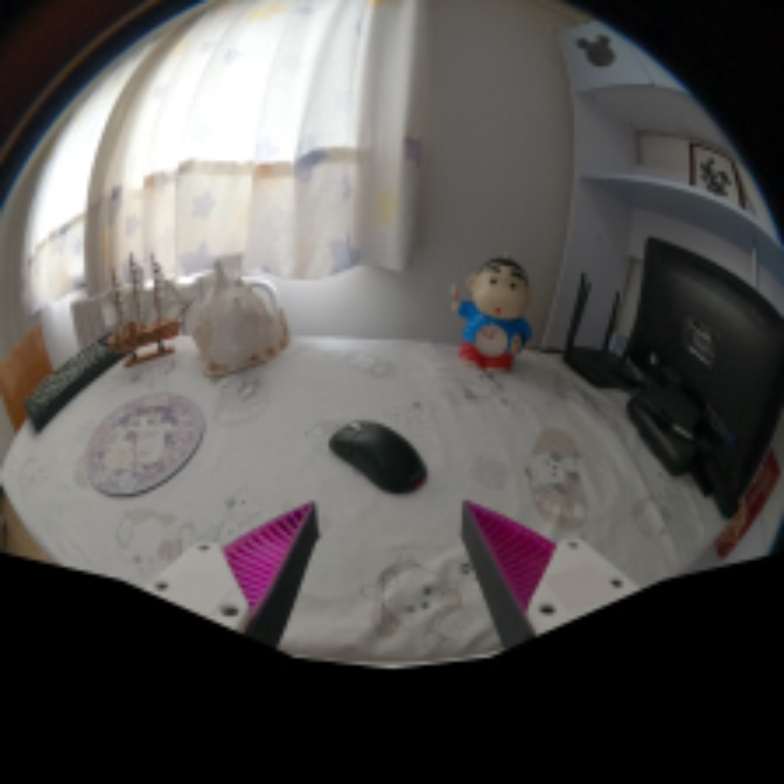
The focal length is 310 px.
At full length, the black computer mouse at 376,453 measures close to 4.4 inches.
The distance of the white patterned tablecloth at 355,547 from the round plate at 145,442 is about 12.7 inches.
The depth at the white patterned tablecloth at 355,547 is 10.3 inches.
For the cartoon figurine at 491,323 versus the round plate at 145,442, closer to the camera is the round plate.
The black computer mouse at 376,453 has a depth from the camera of 13.3 inches.
From the image, the width of the black computer mouse at 376,453 is estimated at 2.4 inches.
